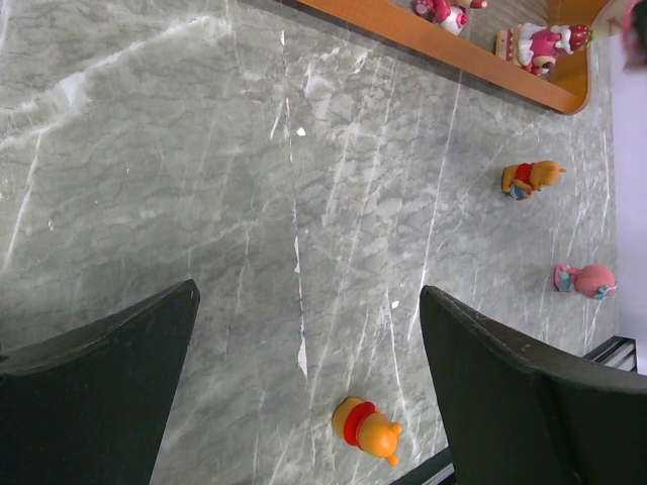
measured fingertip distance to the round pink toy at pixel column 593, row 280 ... 41.2 cm
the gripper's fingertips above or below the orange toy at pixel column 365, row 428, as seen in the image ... above
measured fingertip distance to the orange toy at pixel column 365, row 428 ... 13.0 cm
